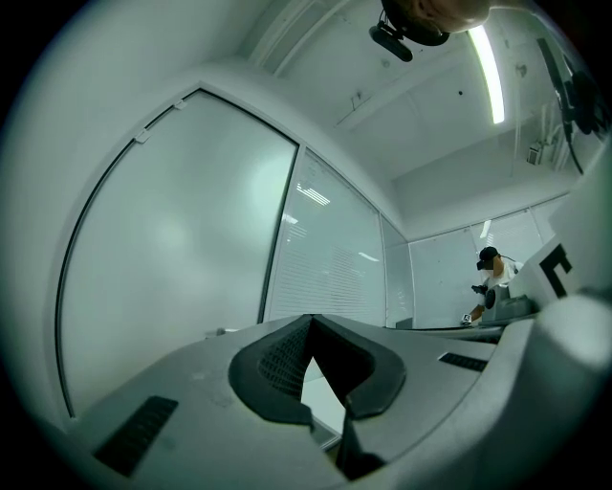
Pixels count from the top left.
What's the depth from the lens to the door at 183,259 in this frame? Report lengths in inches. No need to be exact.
18 inches
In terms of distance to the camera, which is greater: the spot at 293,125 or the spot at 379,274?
the spot at 379,274
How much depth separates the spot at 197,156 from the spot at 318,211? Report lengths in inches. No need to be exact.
18 inches
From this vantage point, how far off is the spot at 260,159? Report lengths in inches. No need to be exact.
31 inches
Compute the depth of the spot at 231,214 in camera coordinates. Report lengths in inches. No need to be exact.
25 inches
